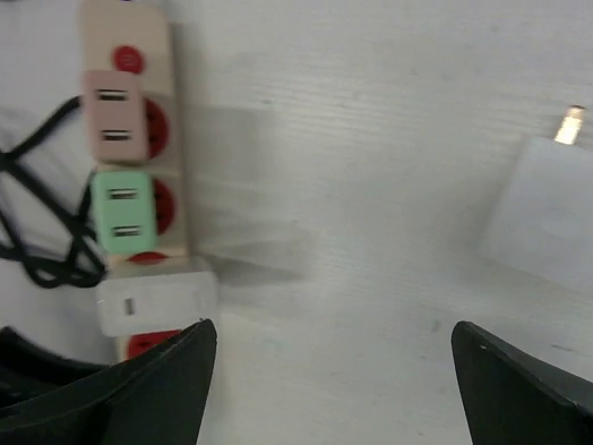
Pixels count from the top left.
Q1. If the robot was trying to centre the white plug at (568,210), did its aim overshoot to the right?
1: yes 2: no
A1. 2: no

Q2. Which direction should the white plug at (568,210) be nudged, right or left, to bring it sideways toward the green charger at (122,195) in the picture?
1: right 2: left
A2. 2: left

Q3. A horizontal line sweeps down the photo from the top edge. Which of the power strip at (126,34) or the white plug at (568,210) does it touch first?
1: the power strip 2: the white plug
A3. 1: the power strip

